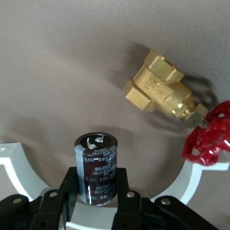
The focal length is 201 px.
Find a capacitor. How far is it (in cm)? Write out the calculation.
Location: (96, 166)
Opposite edges: (96, 132), (96, 205)
Size in pixels = 205 - 132 = 73 px
Physical size ≈ 5.3 cm
Depth = focal length * physical size / size in pixels = 201 * 5.3 / 73 = 14.6 cm
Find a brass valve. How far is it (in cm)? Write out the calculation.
Location: (162, 89)
Opposite edges: (137, 72), (207, 124)
Size in pixels = sqrt((207 - 137)^2 + (124 - 72)^2) = 87 px
Physical size ≈ 5.6 cm
Depth = focal length * physical size / size in pixels = 201 * 5.6 / 87 = 12.9 cm
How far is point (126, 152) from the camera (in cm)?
17.8
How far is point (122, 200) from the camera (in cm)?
11.2
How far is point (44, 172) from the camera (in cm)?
20.0
